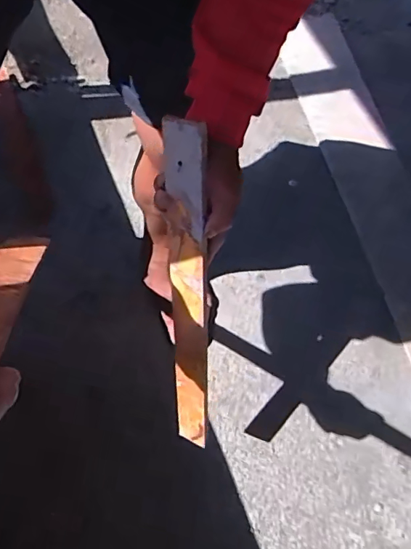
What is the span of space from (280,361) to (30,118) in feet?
2.814

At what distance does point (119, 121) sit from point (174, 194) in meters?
0.755

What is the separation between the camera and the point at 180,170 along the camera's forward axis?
1.512 feet

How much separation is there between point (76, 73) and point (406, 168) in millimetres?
1013

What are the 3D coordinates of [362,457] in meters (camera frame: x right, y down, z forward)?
(0.276, 0.322, 0.868)

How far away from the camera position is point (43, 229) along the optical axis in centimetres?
106.1

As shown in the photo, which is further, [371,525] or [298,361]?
[298,361]

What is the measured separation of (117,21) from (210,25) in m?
0.243

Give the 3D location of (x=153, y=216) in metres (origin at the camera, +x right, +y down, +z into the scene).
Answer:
(-0.084, -0.093, 0.782)

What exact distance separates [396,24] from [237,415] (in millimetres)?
1461

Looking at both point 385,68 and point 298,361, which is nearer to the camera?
point 298,361

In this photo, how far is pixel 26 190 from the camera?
1.108 m

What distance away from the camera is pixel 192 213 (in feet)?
1.578

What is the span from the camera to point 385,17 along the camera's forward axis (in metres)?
1.667

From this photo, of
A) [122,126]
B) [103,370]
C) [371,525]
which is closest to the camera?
[371,525]

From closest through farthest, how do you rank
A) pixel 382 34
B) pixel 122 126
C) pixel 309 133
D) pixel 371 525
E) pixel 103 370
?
pixel 371 525 → pixel 103 370 → pixel 122 126 → pixel 309 133 → pixel 382 34

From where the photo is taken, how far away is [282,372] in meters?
0.936

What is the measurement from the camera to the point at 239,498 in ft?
2.685

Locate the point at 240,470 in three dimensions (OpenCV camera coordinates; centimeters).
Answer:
(6.0, 33.6, 84.2)

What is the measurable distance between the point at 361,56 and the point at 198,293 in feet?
4.917

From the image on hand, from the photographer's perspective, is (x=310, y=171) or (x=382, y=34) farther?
(x=382, y=34)

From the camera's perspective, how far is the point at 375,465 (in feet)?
2.833

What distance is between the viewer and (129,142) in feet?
3.695
